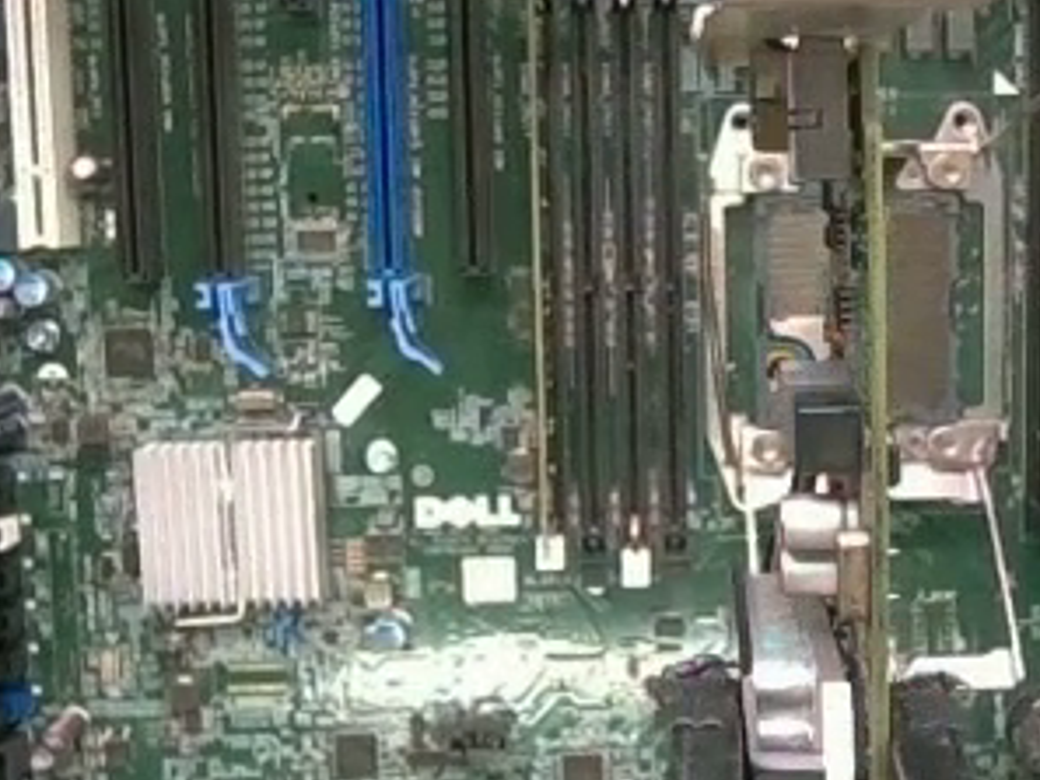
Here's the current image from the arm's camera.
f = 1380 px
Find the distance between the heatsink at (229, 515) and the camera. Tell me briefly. It's about 13.3 inches away.
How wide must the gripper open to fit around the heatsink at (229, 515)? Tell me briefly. Roughly 1.8 inches.
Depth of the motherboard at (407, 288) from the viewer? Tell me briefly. Looks like 13.2 inches.
